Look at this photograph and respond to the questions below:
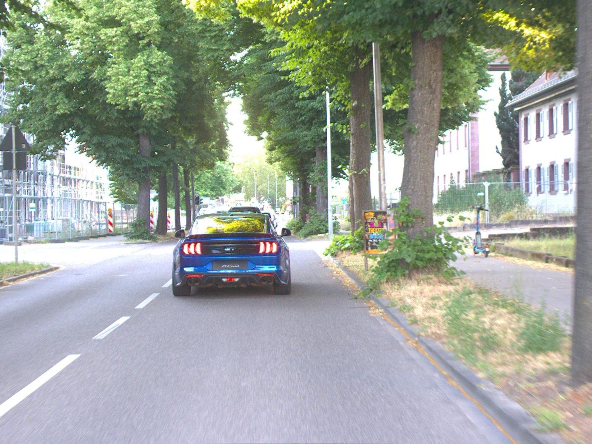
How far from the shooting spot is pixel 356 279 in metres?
25.7

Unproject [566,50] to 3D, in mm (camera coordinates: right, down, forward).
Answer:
(4744, -2981, 22246)

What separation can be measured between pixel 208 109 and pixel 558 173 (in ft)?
62.3

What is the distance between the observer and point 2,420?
9.10 m

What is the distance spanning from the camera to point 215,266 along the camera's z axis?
63.4 ft

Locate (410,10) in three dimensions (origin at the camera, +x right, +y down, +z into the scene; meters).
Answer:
(1.63, -2.98, 18.05)

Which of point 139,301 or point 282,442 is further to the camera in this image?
point 139,301

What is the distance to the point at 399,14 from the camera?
1827 cm

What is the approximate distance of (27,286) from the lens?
25.9 metres

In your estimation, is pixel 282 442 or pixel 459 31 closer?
pixel 282 442

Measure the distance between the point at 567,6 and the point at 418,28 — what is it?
2.83 m

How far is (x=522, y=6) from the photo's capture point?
19236 mm

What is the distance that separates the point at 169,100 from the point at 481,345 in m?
42.7

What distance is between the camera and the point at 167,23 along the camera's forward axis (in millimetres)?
53740

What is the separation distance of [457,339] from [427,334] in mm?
1340

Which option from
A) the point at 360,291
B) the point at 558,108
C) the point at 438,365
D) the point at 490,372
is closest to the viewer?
the point at 490,372

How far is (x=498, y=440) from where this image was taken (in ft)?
27.7

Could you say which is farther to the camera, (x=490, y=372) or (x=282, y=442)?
(x=490, y=372)

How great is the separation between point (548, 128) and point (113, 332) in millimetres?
56203

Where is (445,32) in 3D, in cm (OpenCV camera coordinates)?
(214, -270, 1814)

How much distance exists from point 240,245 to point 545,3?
20.6 feet

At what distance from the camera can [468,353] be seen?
11931 millimetres

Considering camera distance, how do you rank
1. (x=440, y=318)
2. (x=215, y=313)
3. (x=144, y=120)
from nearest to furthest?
(x=440, y=318)
(x=215, y=313)
(x=144, y=120)
